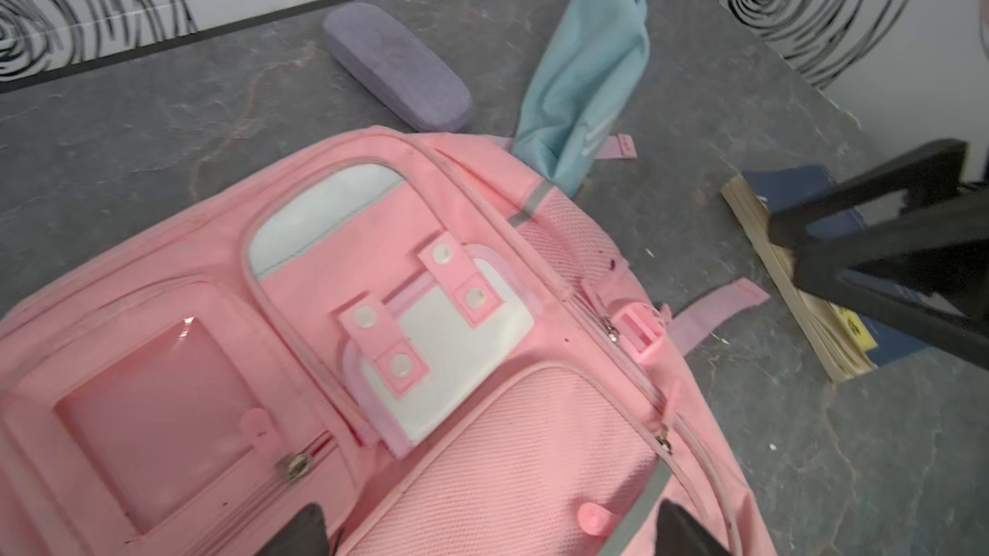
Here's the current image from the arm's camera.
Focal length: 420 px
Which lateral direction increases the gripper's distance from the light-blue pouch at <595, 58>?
left
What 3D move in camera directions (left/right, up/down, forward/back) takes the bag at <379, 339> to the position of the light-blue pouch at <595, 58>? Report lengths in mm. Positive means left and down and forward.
-158, -221, 139
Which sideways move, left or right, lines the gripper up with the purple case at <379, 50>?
left
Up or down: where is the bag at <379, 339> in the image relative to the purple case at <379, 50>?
down
